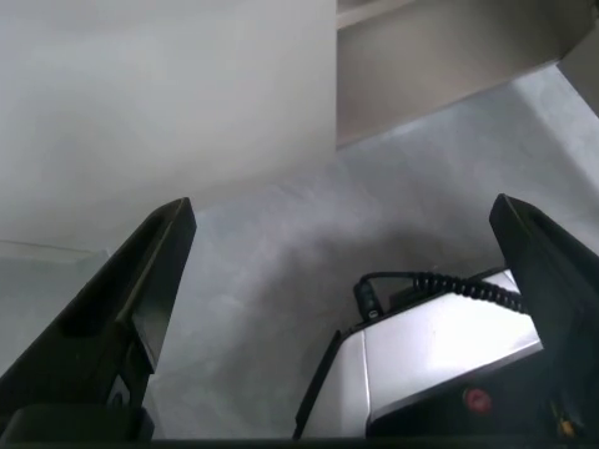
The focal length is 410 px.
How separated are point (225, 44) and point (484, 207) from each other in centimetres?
58.3

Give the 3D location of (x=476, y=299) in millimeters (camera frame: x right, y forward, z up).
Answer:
(199, 447, -85)

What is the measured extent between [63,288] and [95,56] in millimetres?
436

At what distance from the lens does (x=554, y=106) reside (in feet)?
2.354

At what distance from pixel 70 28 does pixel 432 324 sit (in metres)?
0.416

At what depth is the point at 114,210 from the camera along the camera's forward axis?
0.510 m

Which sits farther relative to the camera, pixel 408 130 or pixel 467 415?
pixel 408 130

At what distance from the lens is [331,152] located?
62.2 centimetres

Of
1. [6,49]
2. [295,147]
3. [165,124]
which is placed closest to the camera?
[6,49]

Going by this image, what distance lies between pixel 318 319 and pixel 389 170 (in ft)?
0.962

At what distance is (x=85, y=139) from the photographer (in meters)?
0.333

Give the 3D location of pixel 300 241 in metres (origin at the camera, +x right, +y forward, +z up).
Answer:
(0.002, 0.713, -0.030)

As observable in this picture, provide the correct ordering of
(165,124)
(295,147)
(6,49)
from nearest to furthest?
(6,49) < (165,124) < (295,147)

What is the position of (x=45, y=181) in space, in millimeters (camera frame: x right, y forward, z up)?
(-229, 373, 39)

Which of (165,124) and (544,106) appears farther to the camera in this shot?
(544,106)

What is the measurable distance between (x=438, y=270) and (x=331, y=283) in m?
0.192

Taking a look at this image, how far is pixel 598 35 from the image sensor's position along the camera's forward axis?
0.531 meters

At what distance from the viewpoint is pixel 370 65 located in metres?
0.643

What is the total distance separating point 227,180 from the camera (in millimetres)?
576

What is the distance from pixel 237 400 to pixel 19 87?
588 mm

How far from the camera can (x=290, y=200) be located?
0.720 metres

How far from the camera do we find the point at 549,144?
0.713 meters

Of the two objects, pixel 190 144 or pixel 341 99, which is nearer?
pixel 190 144
